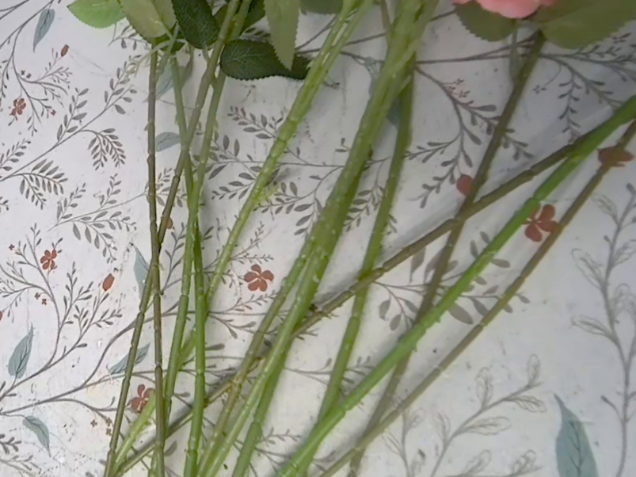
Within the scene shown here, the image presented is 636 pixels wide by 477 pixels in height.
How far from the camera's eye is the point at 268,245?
296mm

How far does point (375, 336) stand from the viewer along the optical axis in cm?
28.0

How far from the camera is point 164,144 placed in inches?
12.48

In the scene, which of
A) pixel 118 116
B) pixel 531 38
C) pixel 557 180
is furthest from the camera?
pixel 118 116

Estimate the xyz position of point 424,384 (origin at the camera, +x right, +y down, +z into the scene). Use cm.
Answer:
(4.2, 6.0, 26.2)

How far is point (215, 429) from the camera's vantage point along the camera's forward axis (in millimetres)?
269

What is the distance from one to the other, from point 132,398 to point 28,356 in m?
0.077

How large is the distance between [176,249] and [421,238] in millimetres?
130

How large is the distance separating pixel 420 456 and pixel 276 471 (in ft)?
0.219

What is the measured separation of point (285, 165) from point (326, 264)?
5.8 cm

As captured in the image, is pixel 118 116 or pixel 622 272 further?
pixel 118 116

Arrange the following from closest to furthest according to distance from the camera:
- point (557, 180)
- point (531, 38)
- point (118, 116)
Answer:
point (557, 180) < point (531, 38) < point (118, 116)

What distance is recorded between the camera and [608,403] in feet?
0.868

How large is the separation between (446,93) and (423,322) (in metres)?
0.110

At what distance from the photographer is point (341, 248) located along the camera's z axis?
292mm

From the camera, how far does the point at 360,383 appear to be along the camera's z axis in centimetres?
26.2

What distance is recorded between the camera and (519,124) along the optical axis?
292 millimetres

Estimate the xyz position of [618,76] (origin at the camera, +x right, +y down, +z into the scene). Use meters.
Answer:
(0.126, -0.068, 0.291)

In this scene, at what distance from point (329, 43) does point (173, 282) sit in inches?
5.70

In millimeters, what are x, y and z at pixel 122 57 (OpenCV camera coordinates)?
(-129, -113, 334)

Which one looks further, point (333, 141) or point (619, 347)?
point (333, 141)

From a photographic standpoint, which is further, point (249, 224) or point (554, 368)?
point (249, 224)

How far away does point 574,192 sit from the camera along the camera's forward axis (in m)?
0.282
